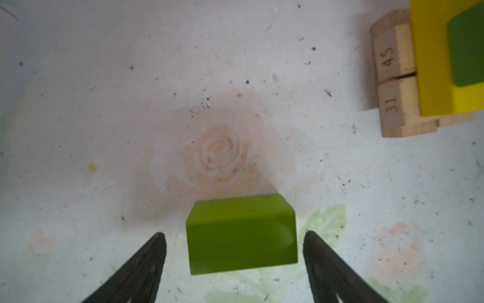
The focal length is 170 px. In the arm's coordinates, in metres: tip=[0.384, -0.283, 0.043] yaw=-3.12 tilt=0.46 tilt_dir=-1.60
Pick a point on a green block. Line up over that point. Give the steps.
Green block: pixel (241, 233)
Where the gripper would land: (234, 244)
Offset right in the image ≈ 0.003 m
Offset up in the image ≈ 0.006 m
Image right, in the arm's axes = (cos(yaw), sin(yaw)) = (cos(-3.12), sin(-3.12)) = (-1.000, -0.022)
Image up, in the arm's axes = (-sin(yaw), cos(yaw)) = (0.022, -1.000)
Move = offset right * image right + offset up * image up = 0.003 * (-1.000, -0.022) + 0.006 * (0.022, -1.000) = (-0.003, -0.006) m
Goal = tip + move = (0.384, -0.283) + (-0.003, -0.006) = (0.381, -0.289) m
Length of the move = sqrt((-0.003)^2 + (-0.006)^2) = 0.007 m
Lined up before the move (within 0.02 m)? 0.007 < 0.02, so yes
